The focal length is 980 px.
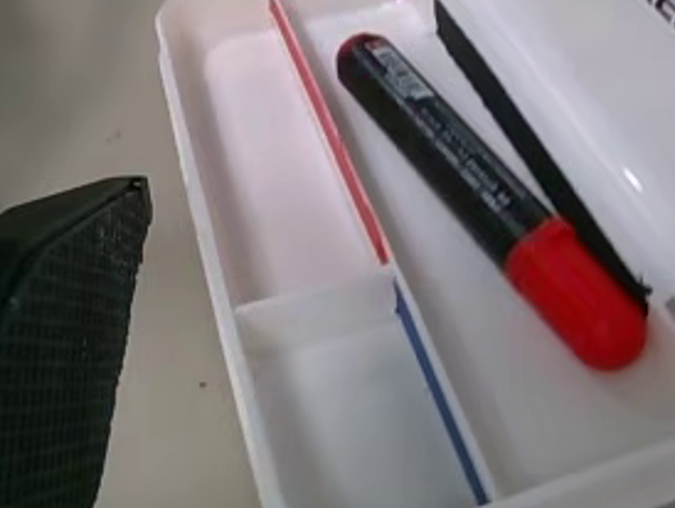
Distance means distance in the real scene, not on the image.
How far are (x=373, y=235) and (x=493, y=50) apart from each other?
67 mm

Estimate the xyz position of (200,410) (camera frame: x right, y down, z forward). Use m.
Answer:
(-0.028, 0.032, 0.208)

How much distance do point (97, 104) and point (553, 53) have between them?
0.435ft

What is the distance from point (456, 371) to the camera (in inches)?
8.10

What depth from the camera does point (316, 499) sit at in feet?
0.623

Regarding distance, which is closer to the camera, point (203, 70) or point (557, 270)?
point (557, 270)

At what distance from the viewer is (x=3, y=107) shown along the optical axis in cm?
28.8

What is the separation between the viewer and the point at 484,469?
0.179 metres

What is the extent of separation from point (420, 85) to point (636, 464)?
115mm

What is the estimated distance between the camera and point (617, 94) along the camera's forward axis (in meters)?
0.215

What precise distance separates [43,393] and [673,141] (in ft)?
0.515

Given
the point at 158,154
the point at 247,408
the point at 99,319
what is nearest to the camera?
the point at 99,319

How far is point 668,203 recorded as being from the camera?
20.0cm

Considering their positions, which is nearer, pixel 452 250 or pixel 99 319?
pixel 99 319

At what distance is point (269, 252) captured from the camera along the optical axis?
23.5 cm

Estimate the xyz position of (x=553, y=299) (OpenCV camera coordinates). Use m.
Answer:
(0.045, 0.009, 0.202)

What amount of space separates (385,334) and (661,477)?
2.59 inches

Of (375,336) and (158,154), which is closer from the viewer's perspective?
(375,336)

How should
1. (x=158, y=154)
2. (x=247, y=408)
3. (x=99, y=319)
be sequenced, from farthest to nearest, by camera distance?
(x=158, y=154), (x=247, y=408), (x=99, y=319)

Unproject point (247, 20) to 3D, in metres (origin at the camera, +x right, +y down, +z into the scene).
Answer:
(-0.028, -0.072, 0.295)

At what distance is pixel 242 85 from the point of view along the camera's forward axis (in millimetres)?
280

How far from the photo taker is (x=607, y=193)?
0.703ft
